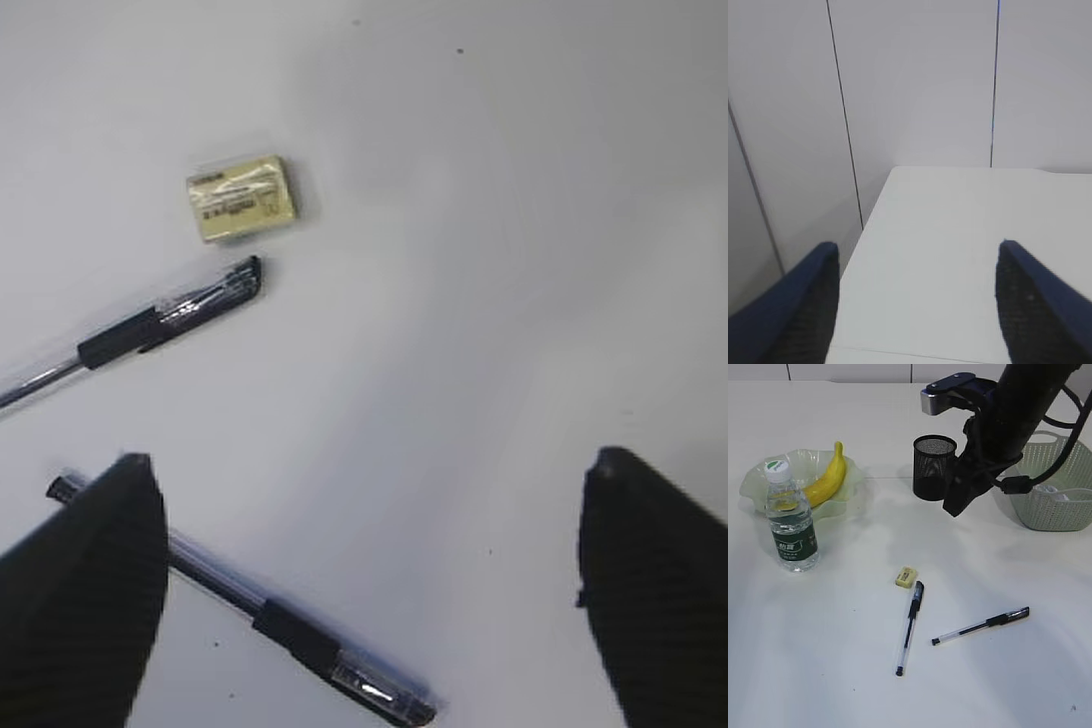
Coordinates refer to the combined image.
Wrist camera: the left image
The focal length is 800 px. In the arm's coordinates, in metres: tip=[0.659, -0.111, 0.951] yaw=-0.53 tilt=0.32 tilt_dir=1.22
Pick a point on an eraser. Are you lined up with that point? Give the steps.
Eraser: at (243, 199)
Going straight down, the gripper lands at: (386, 328)
Offset right in the image ≈ -0.046 m
Offset up in the image ≈ 0.044 m
Image right, in the arm's axes = (cos(yaw), sin(yaw)) = (cos(-0.53), sin(-0.53)) = (0.863, -0.506)
Image up, in the arm's axes = (-sin(yaw), cos(yaw)) = (0.506, 0.863)
Move = offset right × image right + offset up × image up = -0.046 × (0.863, -0.506) + 0.044 × (0.506, 0.863) = (-0.017, 0.061) m
New position = tip + move = (0.659, -0.111) + (-0.017, 0.061) = (0.642, -0.050) m
Length of the move = √((-0.017)² + 0.061²) = 0.063 m
Lined up (within 0.02 m)? 0.063 ≥ 0.02, so no
